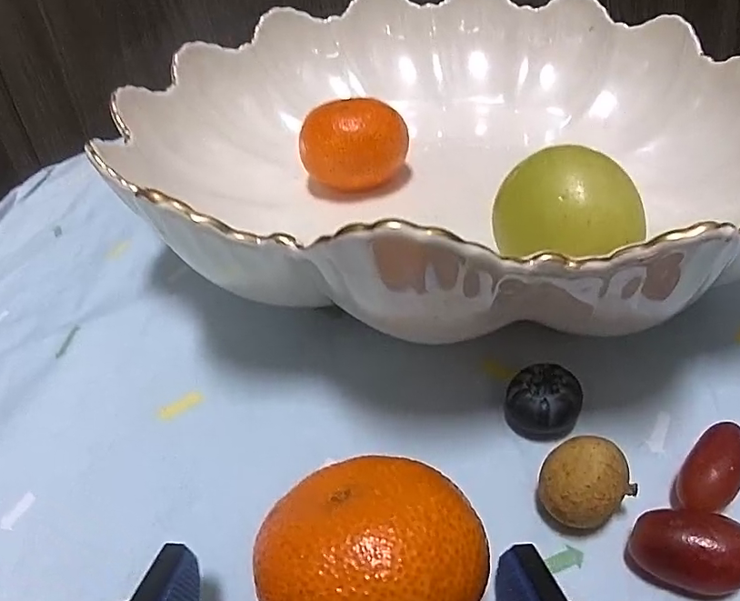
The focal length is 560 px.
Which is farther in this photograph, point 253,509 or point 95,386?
point 95,386

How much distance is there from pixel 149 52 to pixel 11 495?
1.463 ft

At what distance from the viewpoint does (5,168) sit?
0.499m

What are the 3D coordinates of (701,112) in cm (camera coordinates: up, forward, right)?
(9.8, 22.5, 15.7)

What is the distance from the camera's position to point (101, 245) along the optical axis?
0.810ft

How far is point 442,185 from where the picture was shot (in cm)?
24.1

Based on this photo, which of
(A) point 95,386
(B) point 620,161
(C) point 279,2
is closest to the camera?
(A) point 95,386

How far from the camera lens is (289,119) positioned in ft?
0.928

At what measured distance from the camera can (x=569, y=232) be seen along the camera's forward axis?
14.8cm

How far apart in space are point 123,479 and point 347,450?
2.61 inches

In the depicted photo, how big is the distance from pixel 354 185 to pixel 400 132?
31 mm

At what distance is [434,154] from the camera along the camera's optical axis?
266 mm

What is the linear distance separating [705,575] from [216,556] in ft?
0.386

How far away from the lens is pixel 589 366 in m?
0.161

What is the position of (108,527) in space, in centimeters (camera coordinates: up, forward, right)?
(-6.0, 13.2, -7.2)

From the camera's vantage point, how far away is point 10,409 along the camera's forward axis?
170mm

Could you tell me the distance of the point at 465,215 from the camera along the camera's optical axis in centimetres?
22.1

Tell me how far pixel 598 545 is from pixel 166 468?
118 millimetres

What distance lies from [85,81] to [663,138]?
48.6 centimetres

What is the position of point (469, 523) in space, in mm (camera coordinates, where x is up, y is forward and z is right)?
(-41, 98, 19)

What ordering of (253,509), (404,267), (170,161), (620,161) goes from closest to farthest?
(404,267) → (253,509) → (170,161) → (620,161)

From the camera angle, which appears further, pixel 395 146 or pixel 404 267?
pixel 395 146

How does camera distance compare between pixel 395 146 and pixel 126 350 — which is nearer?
pixel 126 350
